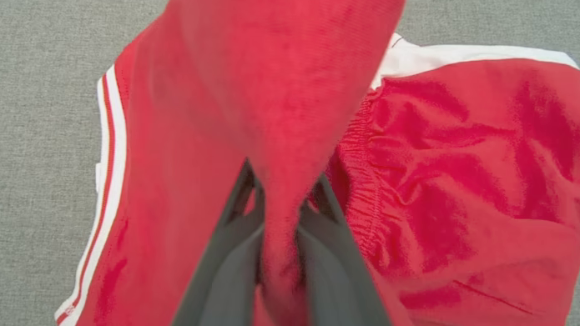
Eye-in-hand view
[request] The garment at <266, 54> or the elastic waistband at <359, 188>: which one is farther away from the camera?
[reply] the elastic waistband
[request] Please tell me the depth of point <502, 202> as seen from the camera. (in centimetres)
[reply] 21.6 centimetres
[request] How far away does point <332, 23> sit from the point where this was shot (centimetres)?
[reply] 8.3 centimetres
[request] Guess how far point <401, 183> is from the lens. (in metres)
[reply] 0.222 metres
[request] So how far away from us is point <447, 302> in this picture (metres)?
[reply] 0.206 metres
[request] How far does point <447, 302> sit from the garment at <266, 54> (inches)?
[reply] 6.7 inches
